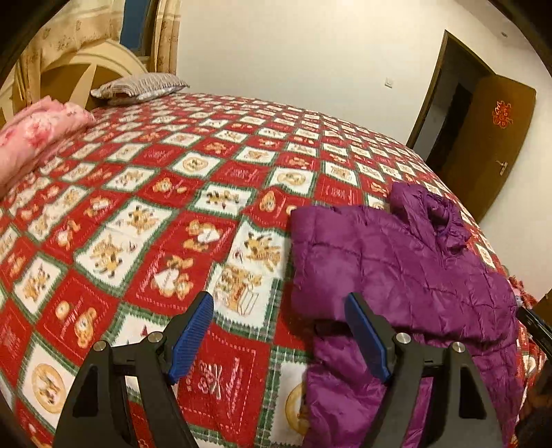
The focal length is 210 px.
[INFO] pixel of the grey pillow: (138, 88)
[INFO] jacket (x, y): (397, 276)
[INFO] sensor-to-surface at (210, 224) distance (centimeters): 26
